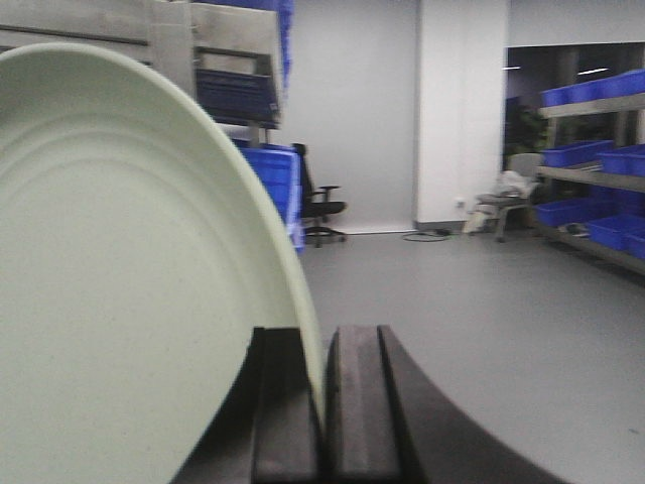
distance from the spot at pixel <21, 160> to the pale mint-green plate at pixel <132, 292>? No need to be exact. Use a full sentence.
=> Between the spot at pixel <21, 160> and the pale mint-green plate at pixel <132, 292>, the distance is 0.06 m.
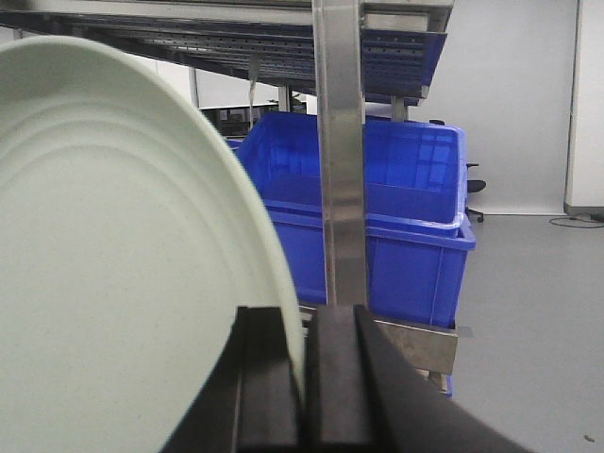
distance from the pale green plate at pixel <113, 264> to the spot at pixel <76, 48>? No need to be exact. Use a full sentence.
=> Between the pale green plate at pixel <113, 264> and the spot at pixel <76, 48>, the distance is 0.07 m.
